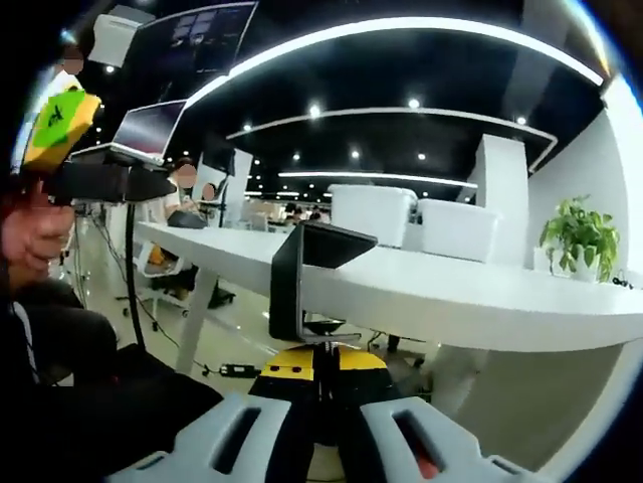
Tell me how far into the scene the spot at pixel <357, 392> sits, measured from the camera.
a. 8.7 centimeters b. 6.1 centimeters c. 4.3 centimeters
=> b
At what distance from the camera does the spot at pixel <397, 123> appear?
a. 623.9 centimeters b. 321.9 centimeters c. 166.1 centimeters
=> b
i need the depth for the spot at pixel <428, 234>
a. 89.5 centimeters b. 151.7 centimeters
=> a
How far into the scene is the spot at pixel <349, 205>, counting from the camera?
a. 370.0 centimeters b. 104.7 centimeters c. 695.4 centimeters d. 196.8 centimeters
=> b
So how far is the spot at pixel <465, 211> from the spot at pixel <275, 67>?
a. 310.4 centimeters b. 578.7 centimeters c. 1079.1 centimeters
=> a
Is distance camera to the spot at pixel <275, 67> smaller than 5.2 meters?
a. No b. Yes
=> b
